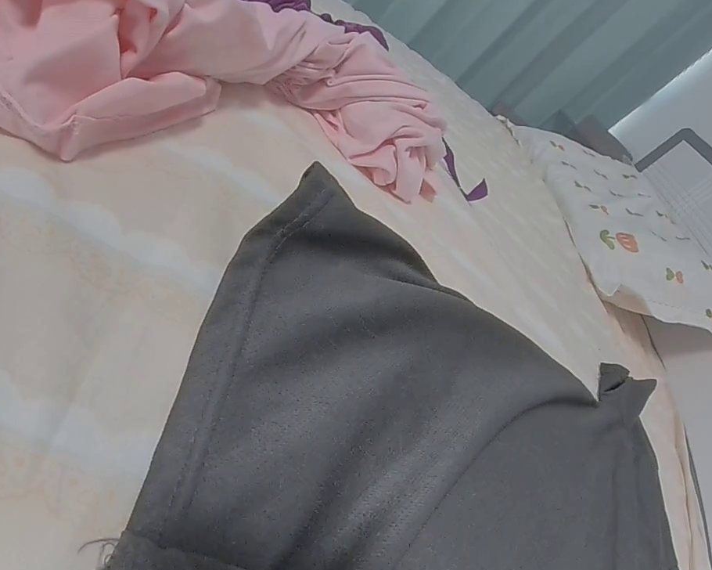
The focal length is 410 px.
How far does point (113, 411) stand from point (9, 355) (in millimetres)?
36

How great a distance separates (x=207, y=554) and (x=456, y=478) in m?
0.126

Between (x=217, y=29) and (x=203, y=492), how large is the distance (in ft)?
0.709

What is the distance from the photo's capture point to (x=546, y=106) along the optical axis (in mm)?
1522

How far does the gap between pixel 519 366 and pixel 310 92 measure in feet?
0.810

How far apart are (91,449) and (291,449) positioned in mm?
64

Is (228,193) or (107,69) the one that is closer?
(107,69)

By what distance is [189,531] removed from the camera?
89 mm

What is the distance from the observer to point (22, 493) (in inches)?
2.76

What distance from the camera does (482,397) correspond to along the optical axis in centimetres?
21.9

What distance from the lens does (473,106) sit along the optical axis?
1.021m

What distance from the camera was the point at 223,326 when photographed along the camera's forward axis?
13.9cm

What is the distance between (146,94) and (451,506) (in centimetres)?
22.9

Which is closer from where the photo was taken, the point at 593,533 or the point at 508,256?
the point at 593,533

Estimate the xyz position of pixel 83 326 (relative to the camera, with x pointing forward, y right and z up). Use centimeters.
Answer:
(11.0, -8.5, -0.9)

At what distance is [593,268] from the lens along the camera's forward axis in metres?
0.694

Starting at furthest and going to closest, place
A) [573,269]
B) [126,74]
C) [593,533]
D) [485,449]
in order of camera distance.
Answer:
[573,269] → [593,533] → [485,449] → [126,74]

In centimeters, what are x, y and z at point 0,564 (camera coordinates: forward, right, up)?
(5.6, -8.3, -6.3)

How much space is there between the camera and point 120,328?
0.388ft

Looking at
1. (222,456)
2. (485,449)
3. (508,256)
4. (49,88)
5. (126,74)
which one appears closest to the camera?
(222,456)

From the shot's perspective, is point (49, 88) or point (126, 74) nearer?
point (49, 88)

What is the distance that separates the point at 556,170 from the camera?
0.951 meters

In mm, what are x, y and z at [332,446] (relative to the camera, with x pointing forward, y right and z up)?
(138, -7, -57)
